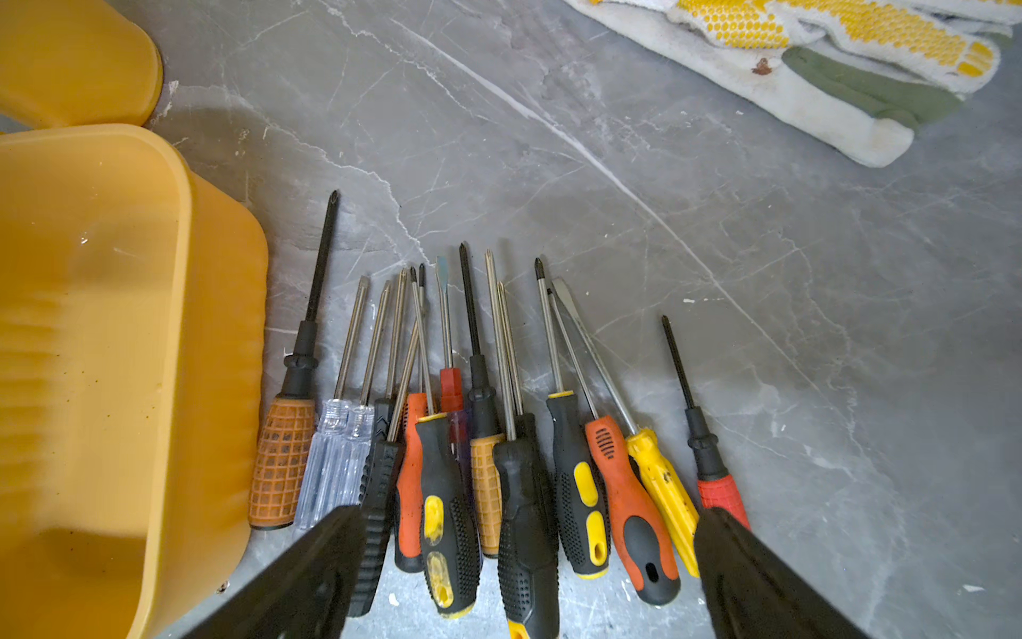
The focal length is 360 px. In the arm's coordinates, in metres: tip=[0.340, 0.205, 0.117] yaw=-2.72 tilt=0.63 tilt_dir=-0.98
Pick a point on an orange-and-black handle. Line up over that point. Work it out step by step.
Orange-and-black handle: pixel (644, 547)
Going straight down, the gripper lands at: (545, 449)
Error right in the picture ~ 0.048 m
Error up in the picture ~ -0.036 m
Picture right, in the arm's axes = (cos(yaw), sin(yaw)) = (cos(-2.72), sin(-2.72)) = (-0.912, -0.409)
Picture up, in the arm's axes = (-sin(yaw), cos(yaw)) = (0.409, -0.912)
Move = error right * picture right + error up * picture up = 0.048 * (-0.912, -0.409) + (-0.036) * (0.409, -0.912) = (-0.058, 0.013) m
New position = tip + move = (0.340, 0.205) + (-0.058, 0.013) = (0.282, 0.218) m
Distance to move = sqrt((-0.058)**2 + 0.013**2) = 0.059 m
Lined up to begin with (within 0.02 m)? 0.059 >= 0.02, so no
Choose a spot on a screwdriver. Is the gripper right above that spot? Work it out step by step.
Screwdriver: pixel (718, 491)
Going straight down, the gripper lands at: (545, 449)
Error right in the picture ~ 0.088 m
Error up in the picture ~ -0.014 m
Picture right, in the arm's axes = (cos(yaw), sin(yaw)) = (cos(-2.72), sin(-2.72)) = (-0.912, -0.409)
Picture up, in the arm's axes = (-sin(yaw), cos(yaw)) = (0.409, -0.912)
Move = error right * picture right + error up * picture up = 0.088 * (-0.912, -0.409) + (-0.014) * (0.409, -0.912) = (-0.086, -0.023) m
New position = tip + move = (0.340, 0.205) + (-0.086, -0.023) = (0.254, 0.182) m
Distance to move = sqrt((-0.086)**2 + (-0.023)**2) = 0.089 m
Lined up (within 0.02 m)? 0.089 >= 0.02, so no
